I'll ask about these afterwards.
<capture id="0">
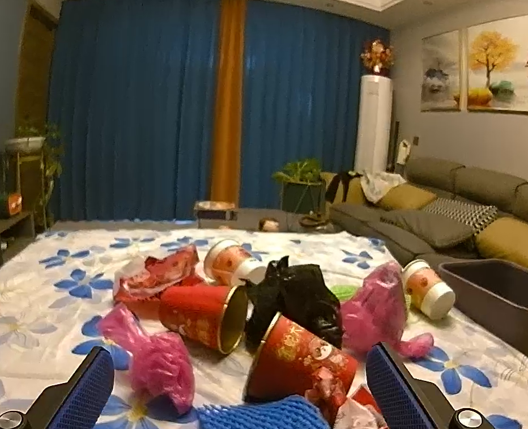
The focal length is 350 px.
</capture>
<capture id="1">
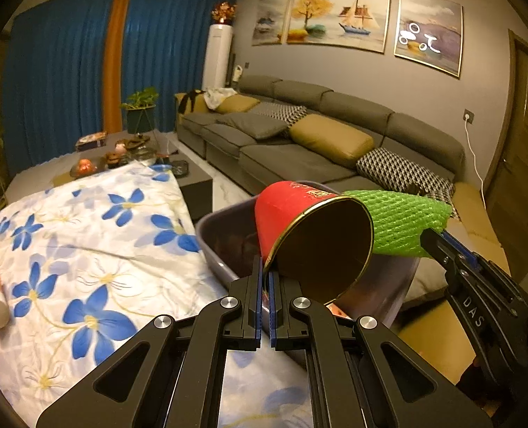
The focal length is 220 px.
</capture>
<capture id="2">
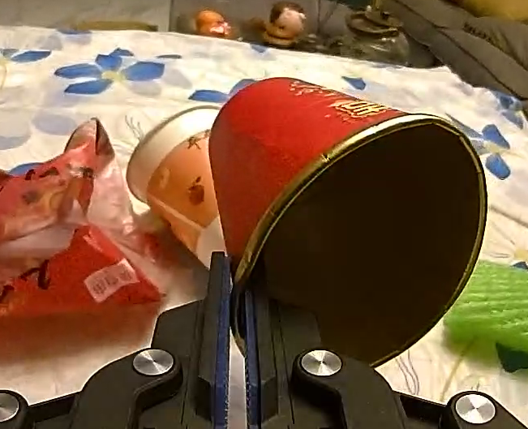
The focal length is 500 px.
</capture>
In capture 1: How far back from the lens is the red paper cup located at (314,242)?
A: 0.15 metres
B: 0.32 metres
A: 0.15 metres
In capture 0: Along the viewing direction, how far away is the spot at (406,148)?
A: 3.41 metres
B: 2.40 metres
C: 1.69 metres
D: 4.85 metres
A: 3.41 metres
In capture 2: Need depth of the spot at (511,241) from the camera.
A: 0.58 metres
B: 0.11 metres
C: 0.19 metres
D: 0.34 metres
D: 0.34 metres
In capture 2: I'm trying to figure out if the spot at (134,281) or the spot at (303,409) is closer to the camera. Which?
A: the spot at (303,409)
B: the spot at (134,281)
A: the spot at (303,409)
